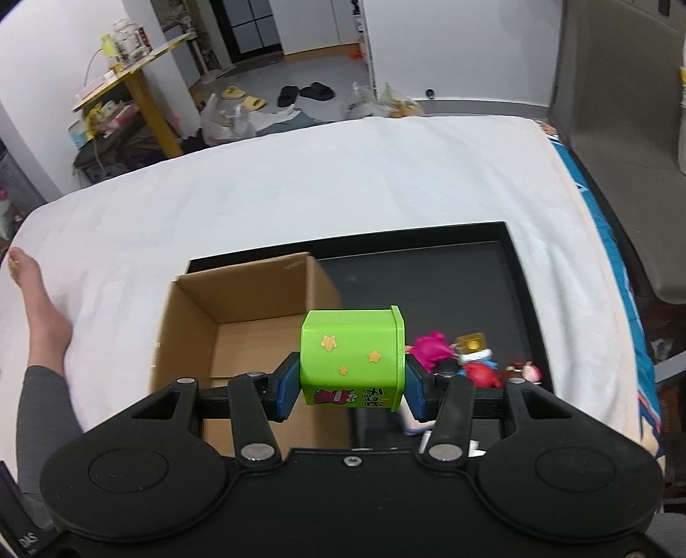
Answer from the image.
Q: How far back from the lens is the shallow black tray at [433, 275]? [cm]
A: approximately 35.4 centimeters
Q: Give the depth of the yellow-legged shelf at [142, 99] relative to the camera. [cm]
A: approximately 91.1 centimeters
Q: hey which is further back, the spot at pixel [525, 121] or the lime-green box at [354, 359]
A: the spot at pixel [525, 121]
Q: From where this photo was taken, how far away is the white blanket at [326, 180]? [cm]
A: approximately 49.4 centimeters
